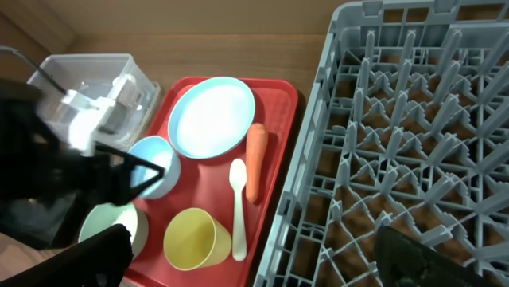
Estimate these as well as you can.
Before approaching the cup near (196, 242), how far must I move horizontally and vertically to be lined up? Answer in a sentence.
The sideways and vertical offset from the gripper's axis to the cup near (196, 242) is 8.1 cm to the left and 21.5 cm down.
In this image, how far are the gripper's fingertips from the pale blue plate near (212, 112)? Answer in a sentence.
The distance separating the pale blue plate near (212, 112) from the fingertips is 44.6 cm.
Is the small pale blue bowl near (153, 148) still farther away than 80 cm along the line the tool tip is pointing?
No.
Robot self-check: advance 42 cm in gripper direction; still short of the cup near (196, 242)?
No.
